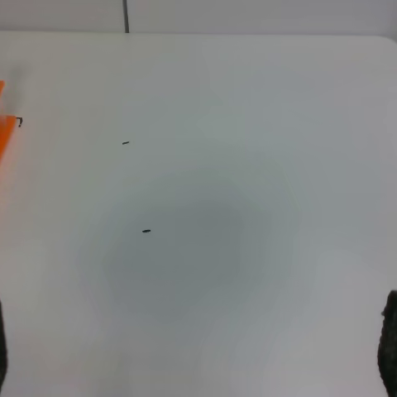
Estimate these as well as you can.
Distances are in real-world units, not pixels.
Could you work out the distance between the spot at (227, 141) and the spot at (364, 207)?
Roughly 0.156 m in a straight line.

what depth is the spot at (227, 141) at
I'd estimate 0.550 m.

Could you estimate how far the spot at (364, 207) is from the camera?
Maybe 0.498 m.

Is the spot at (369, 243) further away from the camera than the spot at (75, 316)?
yes

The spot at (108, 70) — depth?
Its depth is about 0.623 m.

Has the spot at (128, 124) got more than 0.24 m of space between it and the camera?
yes

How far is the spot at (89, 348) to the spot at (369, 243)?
Looks like 0.264 m.

